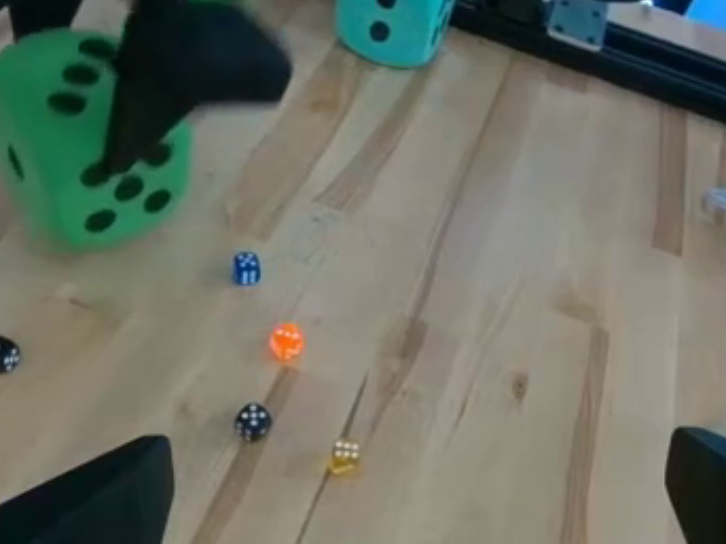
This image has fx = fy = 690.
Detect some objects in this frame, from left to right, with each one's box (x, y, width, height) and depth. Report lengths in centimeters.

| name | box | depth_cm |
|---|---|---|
| blue die | [233, 252, 27, 34] | 39.4 |
| black die | [235, 402, 38, 40] | 33.5 |
| orange die | [269, 324, 36, 38] | 37.1 |
| yellow die | [328, 438, 32, 38] | 33.8 |

